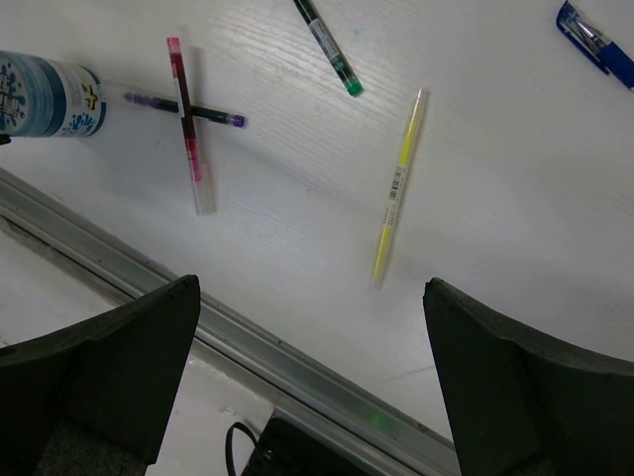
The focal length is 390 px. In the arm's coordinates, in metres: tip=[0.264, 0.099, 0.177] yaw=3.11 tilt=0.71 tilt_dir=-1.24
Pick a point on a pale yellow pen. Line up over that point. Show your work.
Pale yellow pen: pixel (412, 129)
Going straight down, the gripper lands at: (380, 217)
Error right in the image ≈ 0.022 m
Error up in the image ≈ 0.066 m
Image right, in the arm's axes = (cos(yaw), sin(yaw)) = (cos(3.11), sin(3.11)) = (-1.000, 0.032)
Image up, in the arm's axes = (-sin(yaw), cos(yaw)) = (-0.032, -1.000)
Move = error right × image right + error up × image up = 0.022 × (-1.000, 0.032) + 0.066 × (-0.032, -1.000) = (-0.024, -0.065) m
New position = tip + move = (0.264, 0.099) + (-0.024, -0.065) = (0.240, 0.034) m
Length of the move = √((-0.024)² + (-0.065)²) = 0.069 m
Lined up before the move (within 0.02 m)? 0.069 ≥ 0.02, so no
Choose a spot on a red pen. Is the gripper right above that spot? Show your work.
Red pen: pixel (201, 180)
Going straight down, the gripper lands at: (380, 217)
Error right in the image ≈ -0.156 m
Error up in the image ≈ 0.025 m
Image right, in the arm's axes = (cos(yaw), sin(yaw)) = (cos(3.11), sin(3.11)) = (-1.000, 0.032)
Image up, in the arm's axes = (-sin(yaw), cos(yaw)) = (-0.032, -1.000)
Move = error right × image right + error up × image up = -0.156 × (-1.000, 0.032) + 0.025 × (-0.032, -1.000) = (0.155, -0.030) m
New position = tip + move = (0.264, 0.099) + (0.155, -0.030) = (0.419, 0.069) m
Length of the move = √(0.155² + (-0.030)²) = 0.158 m
Lined up (within 0.02 m)? 0.158 ≥ 0.02, so no
